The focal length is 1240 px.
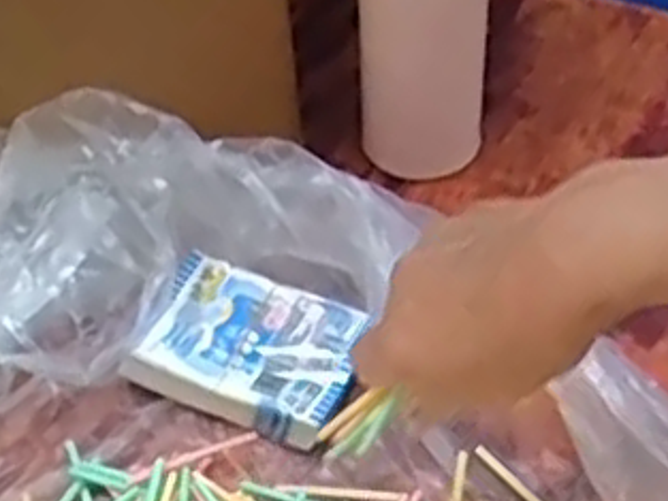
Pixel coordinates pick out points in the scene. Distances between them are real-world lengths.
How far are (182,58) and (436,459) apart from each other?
25.3cm

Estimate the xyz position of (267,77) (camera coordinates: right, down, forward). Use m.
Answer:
(-0.036, -0.094, 0.682)

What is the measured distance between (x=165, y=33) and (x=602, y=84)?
11.04 inches

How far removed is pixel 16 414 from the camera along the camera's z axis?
59.9 cm

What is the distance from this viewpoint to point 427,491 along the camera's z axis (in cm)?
56.8

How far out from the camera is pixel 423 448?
1.883 ft

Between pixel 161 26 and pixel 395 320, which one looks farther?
pixel 161 26

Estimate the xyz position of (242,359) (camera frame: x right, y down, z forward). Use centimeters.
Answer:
(-4.4, 5.2, 59.9)

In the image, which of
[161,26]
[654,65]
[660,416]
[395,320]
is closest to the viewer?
[395,320]

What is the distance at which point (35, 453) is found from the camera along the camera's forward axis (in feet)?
1.943

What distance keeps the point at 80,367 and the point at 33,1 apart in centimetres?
19.0

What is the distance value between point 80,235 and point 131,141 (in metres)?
0.055

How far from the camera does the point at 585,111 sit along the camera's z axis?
751 millimetres

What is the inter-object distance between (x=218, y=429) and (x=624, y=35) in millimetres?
392

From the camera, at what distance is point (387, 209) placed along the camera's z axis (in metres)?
0.610

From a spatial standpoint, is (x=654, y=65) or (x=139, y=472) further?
(x=654, y=65)

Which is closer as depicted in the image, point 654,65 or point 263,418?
point 263,418

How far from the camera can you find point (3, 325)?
1.883 ft

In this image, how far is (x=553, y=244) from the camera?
393 millimetres

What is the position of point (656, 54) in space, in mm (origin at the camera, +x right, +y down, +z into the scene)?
(206, -125, 790)

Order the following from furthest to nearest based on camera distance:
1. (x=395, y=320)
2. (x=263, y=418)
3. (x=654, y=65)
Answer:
(x=654, y=65) > (x=263, y=418) > (x=395, y=320)

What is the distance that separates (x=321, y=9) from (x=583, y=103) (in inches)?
7.38

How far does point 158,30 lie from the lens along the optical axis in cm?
65.3
